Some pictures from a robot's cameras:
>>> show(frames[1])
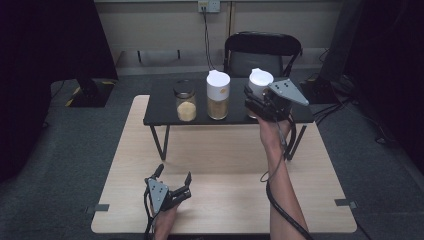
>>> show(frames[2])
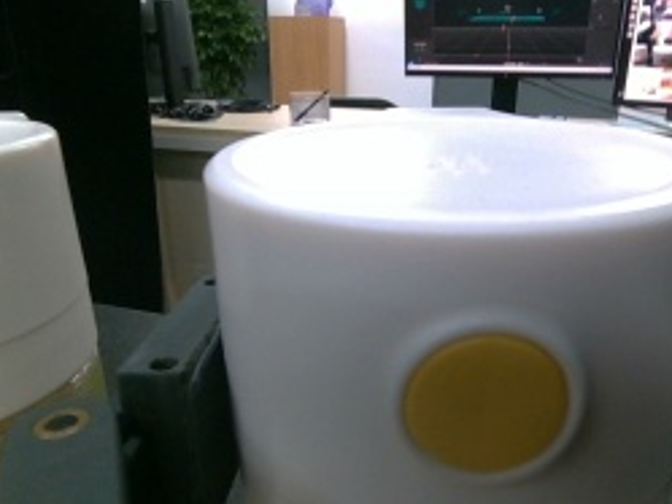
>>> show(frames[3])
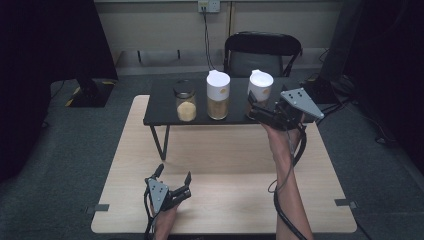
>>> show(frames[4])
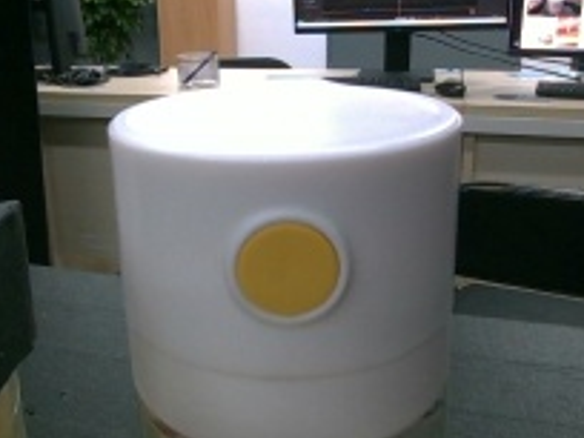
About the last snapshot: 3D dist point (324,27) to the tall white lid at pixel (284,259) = 6 ft
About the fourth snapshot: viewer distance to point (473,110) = 5 ft
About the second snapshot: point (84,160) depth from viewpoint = 5 ft
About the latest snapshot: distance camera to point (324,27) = 6 ft
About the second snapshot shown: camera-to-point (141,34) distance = 4 ft
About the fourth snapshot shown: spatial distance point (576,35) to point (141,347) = 6 ft
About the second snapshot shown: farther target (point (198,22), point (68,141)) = point (198,22)
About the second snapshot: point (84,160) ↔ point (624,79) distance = 4 ft
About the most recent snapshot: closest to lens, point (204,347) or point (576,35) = point (204,347)
